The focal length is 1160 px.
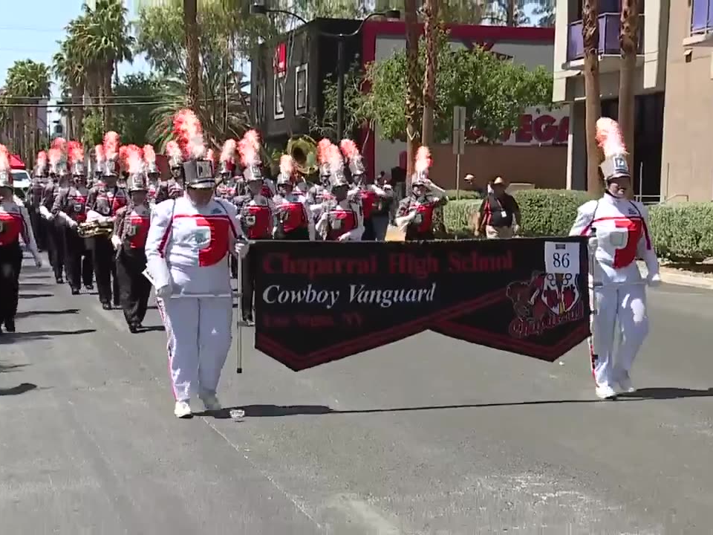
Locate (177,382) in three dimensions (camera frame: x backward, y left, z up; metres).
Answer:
(-8.20, 1.26, -0.81)

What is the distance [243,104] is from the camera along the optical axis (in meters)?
59.3

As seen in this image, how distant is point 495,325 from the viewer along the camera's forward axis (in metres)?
9.13

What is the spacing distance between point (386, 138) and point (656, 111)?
1114 cm

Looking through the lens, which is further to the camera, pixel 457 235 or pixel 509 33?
pixel 509 33

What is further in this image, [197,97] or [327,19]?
[327,19]

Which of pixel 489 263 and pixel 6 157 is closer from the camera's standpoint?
pixel 489 263

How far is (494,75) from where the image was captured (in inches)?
1514

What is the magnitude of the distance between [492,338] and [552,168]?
130 feet

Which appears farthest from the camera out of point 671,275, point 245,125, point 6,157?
point 245,125

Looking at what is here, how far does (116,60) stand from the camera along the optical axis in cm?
6801

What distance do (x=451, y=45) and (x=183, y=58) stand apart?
1425 centimetres

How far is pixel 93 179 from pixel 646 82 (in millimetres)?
16236

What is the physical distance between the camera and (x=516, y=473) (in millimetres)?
6675

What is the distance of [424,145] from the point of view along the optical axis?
27640mm

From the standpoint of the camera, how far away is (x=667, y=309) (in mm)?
15583

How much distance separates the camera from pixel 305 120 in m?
48.9

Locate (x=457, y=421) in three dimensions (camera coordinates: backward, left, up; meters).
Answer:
(-8.13, -0.70, -1.08)

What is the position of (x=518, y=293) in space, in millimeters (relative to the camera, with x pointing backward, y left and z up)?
(-9194, -1277, -202)

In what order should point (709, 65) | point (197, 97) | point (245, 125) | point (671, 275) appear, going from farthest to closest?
point (245, 125) > point (197, 97) > point (709, 65) > point (671, 275)

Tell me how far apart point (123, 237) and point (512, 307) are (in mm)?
5567

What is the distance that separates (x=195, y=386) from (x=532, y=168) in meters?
40.2

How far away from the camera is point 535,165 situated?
4743cm
